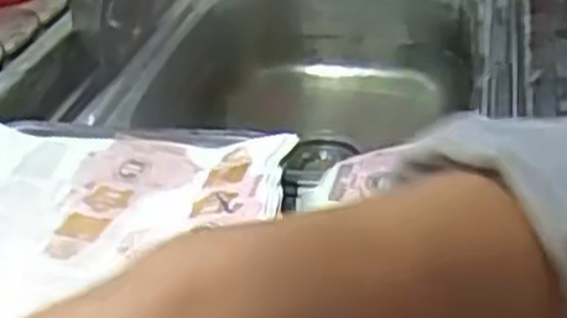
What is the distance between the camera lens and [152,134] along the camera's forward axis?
72.8 cm

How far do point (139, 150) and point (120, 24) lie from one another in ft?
1.01

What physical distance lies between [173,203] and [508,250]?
395mm

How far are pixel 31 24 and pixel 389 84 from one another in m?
0.41

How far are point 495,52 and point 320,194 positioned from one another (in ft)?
0.84

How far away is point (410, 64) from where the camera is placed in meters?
1.03

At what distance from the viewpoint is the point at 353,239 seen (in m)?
0.25

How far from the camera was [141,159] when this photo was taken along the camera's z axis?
69.8 centimetres

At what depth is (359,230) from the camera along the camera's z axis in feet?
0.83

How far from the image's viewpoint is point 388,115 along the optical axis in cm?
110.3

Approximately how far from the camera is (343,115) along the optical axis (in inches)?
43.77

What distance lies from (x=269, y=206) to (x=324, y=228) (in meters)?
0.36

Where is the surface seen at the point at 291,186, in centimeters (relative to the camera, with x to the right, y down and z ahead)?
(0.5, 2.0, 67.6)

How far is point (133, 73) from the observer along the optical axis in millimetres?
897

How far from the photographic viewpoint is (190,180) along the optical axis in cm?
66.7

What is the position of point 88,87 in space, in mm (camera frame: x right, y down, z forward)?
(-192, -70, 876)

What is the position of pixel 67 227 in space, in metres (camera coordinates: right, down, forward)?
(-0.150, 0.047, 0.619)
